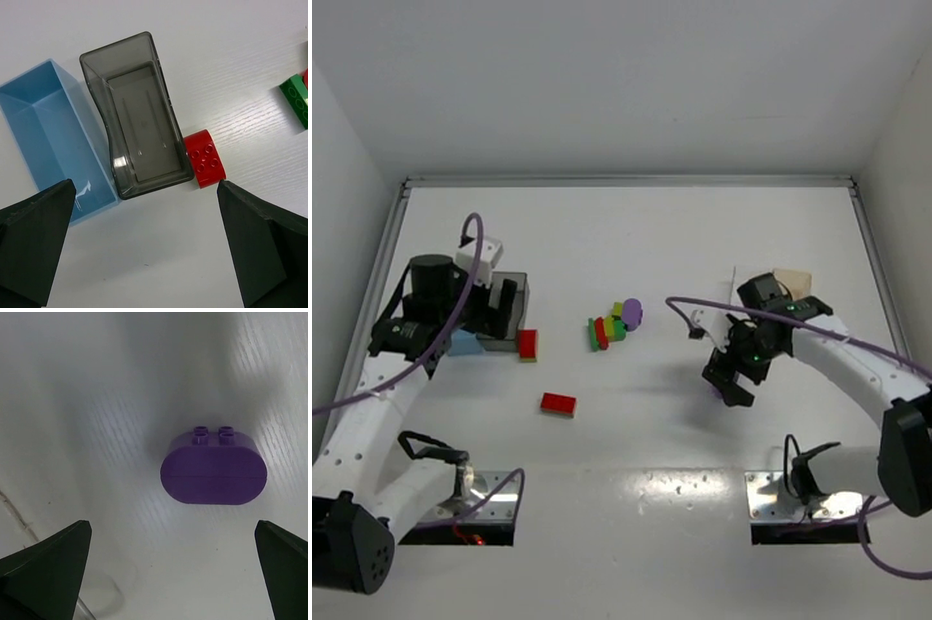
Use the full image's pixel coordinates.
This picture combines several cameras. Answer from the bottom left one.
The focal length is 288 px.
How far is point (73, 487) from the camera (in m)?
0.216
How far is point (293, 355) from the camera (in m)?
0.163
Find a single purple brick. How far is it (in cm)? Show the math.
Pixel: (213, 470)
Edges: (161, 466), (265, 466)
Apparent size = 265 - 161 = 104 px
Real size ≈ 5.9 cm
Distance = focal length * real size / apparent size = 288 * 5.9 / 104 = 16.3 cm
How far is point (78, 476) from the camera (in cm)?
21.2
